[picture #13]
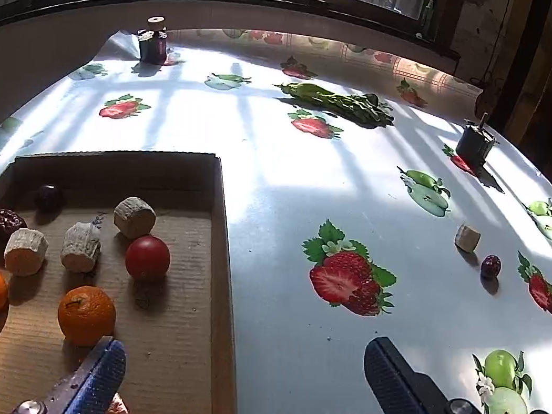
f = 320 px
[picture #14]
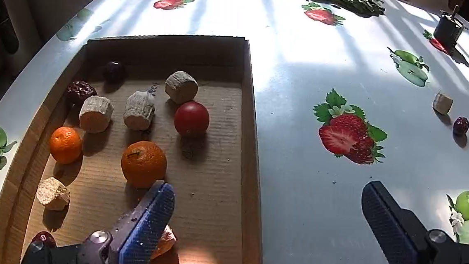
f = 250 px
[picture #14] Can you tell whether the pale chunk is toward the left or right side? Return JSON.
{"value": "left"}

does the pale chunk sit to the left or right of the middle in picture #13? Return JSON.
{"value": "left"}

